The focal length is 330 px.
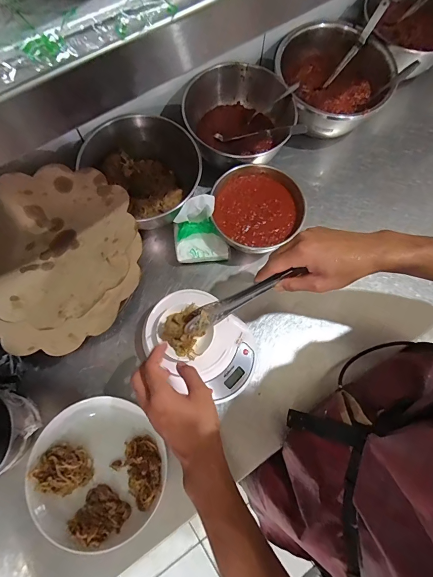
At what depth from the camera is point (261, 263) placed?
62.7 centimetres

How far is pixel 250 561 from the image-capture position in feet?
1.011

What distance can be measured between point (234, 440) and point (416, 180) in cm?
73.1

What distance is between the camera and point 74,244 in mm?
500

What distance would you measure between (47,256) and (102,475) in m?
0.348

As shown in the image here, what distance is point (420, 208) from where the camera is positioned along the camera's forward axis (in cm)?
66.9

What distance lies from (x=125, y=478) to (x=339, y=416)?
0.335 m

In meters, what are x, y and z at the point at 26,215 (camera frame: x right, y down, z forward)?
(-0.290, -0.111, 0.500)

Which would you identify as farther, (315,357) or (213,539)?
(315,357)

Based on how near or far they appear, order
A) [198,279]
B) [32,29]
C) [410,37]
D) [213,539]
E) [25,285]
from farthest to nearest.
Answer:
[410,37] > [198,279] > [25,285] > [213,539] > [32,29]

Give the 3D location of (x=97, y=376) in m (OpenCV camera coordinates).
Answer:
(-0.217, 0.160, 0.600)

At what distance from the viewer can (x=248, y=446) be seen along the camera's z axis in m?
0.820

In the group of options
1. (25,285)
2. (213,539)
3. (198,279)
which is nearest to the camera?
(213,539)

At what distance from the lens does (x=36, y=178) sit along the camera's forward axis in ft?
1.652

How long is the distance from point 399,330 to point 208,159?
1.783ft

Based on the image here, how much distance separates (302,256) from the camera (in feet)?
1.286

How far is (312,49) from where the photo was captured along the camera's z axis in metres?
0.730

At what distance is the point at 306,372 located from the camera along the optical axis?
0.869 m

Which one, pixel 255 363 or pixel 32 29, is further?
pixel 255 363

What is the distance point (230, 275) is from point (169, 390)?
28.6cm

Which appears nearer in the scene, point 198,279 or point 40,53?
point 40,53

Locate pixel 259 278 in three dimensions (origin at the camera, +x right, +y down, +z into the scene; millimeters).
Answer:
(58, -13, 441)

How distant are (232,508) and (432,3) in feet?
3.375
